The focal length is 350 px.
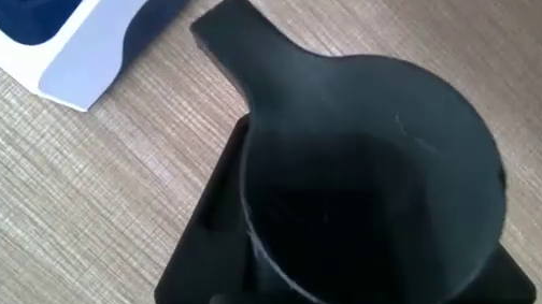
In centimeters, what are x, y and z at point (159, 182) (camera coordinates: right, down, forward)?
(-5.3, 1.4, 17.2)

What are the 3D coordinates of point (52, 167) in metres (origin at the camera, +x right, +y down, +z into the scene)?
(-0.103, 0.007, 0.170)

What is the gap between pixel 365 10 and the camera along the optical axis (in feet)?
0.58

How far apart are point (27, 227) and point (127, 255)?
0.05 meters

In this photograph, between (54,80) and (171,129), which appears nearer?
(54,80)

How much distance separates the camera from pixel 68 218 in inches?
6.73

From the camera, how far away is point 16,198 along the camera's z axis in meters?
0.17

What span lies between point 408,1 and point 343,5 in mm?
34

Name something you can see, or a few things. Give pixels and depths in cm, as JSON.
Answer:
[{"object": "scanner", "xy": [51, 2], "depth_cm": 11.1}]

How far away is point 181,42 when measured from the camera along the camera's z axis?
0.17m

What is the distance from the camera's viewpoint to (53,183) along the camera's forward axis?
17.1 cm

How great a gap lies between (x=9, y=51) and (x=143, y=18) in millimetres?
45

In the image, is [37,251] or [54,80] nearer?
[54,80]

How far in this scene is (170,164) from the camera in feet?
0.57

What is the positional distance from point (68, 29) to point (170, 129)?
0.07 meters

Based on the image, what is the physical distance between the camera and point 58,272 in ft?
0.56

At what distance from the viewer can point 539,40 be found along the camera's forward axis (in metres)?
0.18
